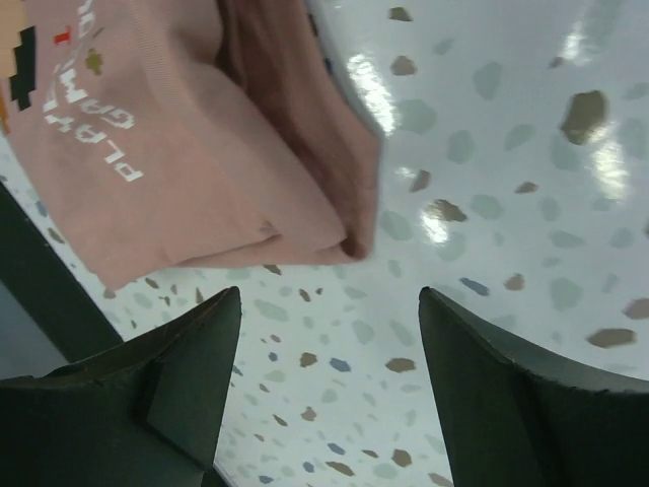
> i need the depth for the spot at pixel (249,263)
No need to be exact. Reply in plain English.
The spot at pixel (249,263) is at a depth of 241 mm.
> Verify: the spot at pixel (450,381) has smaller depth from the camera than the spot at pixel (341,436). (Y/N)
Y
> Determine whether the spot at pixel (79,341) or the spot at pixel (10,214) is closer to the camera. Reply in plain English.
Of the spot at pixel (79,341) and the spot at pixel (10,214), the camera is closer to the spot at pixel (10,214).
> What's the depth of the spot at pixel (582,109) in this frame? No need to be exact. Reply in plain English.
The distance from the camera to the spot at pixel (582,109) is 159 mm.
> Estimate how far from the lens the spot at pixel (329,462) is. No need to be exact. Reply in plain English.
From the lens, the spot at pixel (329,462) is about 350 mm away.
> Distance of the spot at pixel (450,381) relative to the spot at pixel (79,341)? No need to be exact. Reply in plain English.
The 3D distance between the spot at pixel (79,341) and the spot at pixel (450,381) comes to 426 mm.
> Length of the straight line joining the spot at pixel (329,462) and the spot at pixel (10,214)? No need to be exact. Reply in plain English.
As the crow flies, the spot at pixel (329,462) to the spot at pixel (10,214) is 359 mm.
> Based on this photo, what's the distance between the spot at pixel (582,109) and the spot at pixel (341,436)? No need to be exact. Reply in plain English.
In the real scene, the spot at pixel (582,109) and the spot at pixel (341,436) are separated by 284 mm, point to point.
